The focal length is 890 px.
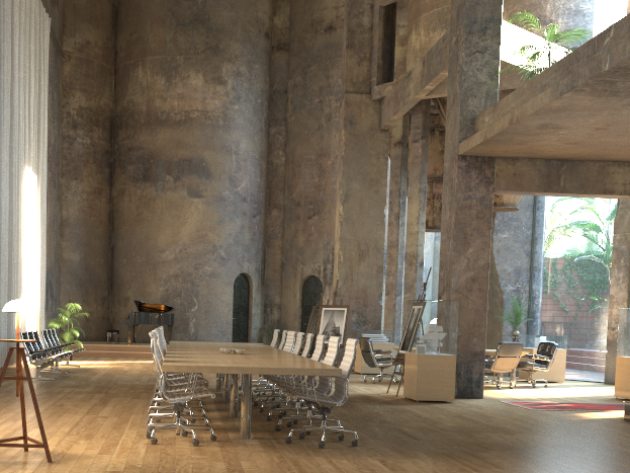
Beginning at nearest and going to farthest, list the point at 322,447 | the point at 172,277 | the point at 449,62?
the point at 322,447, the point at 449,62, the point at 172,277

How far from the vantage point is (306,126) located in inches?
1146

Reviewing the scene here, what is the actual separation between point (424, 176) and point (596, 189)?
6349 mm

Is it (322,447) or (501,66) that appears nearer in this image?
(322,447)

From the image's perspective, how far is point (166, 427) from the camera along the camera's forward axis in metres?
8.10

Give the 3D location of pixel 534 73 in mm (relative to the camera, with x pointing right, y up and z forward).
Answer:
(3213, 2340, 14066)

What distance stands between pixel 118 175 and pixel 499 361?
15737mm

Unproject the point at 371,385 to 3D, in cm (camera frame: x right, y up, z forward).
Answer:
(108, -278, 1667)

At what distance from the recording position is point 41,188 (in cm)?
2211

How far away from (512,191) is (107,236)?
1679 centimetres

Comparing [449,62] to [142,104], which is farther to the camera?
[142,104]

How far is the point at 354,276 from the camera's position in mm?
21381

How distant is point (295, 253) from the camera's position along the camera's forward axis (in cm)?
2894

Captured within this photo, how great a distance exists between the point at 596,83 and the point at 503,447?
4.23 m

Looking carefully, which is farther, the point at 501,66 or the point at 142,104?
the point at 142,104

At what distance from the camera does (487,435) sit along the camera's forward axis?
379 inches

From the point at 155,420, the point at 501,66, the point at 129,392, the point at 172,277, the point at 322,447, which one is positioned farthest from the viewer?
the point at 172,277

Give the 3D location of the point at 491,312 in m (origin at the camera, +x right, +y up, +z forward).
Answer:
(4.29, -1.87, 22.04)

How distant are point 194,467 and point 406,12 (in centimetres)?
1619

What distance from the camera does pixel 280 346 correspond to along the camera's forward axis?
13.8m

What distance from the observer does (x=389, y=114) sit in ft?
68.4

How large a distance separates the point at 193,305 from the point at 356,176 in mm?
8008

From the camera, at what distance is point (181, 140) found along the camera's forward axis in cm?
2752
